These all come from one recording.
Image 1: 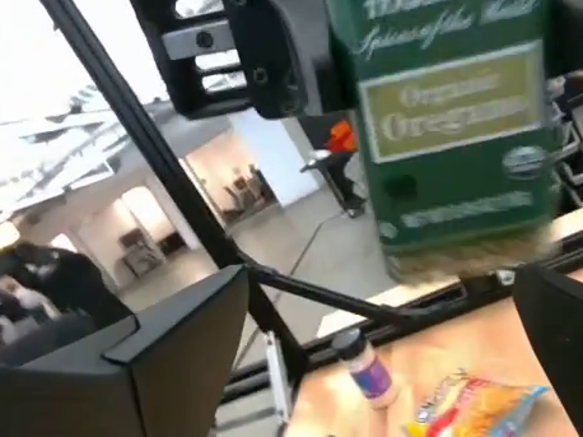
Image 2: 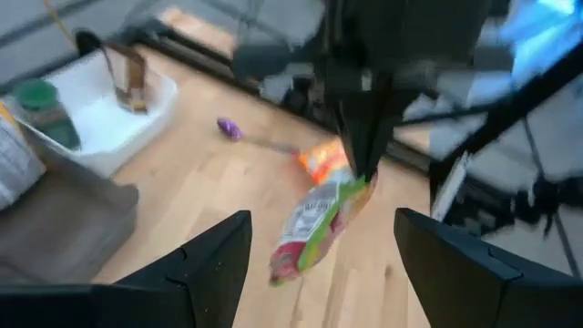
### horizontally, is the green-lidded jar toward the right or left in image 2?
left

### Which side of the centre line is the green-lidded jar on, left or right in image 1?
right

